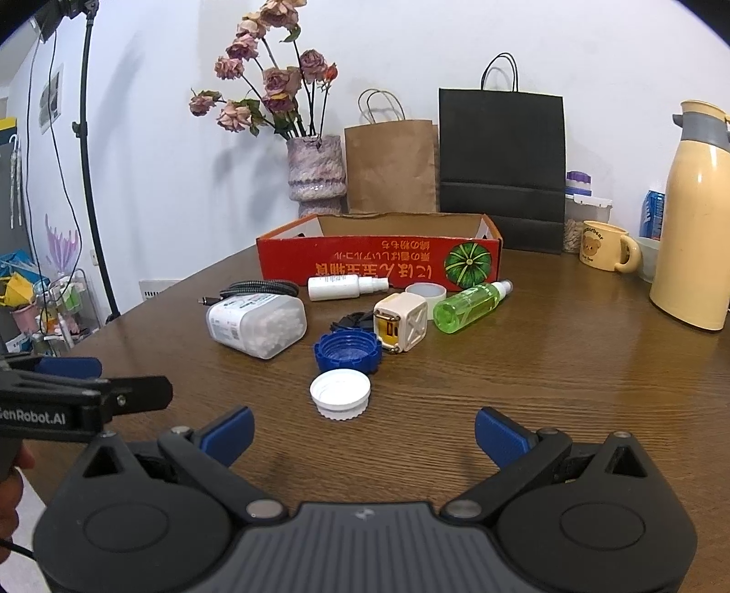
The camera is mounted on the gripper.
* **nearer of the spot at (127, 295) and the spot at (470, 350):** the spot at (470, 350)
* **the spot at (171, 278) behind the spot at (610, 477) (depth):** 105.8cm
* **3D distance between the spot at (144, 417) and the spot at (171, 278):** 108.0cm
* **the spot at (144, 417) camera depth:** 22.5cm
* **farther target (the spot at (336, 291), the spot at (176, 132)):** the spot at (176, 132)
